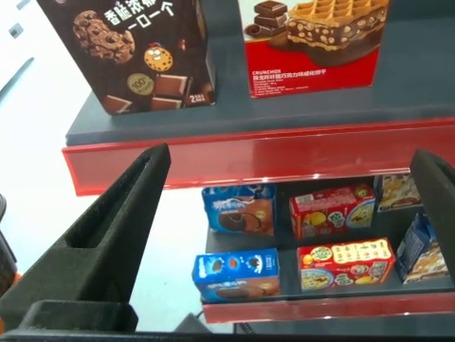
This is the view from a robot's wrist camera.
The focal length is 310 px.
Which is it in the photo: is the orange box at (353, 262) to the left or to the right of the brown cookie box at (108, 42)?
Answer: Right.
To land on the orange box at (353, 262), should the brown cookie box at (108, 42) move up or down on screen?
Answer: Down.
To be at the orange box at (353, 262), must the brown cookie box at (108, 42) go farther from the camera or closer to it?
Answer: Farther.
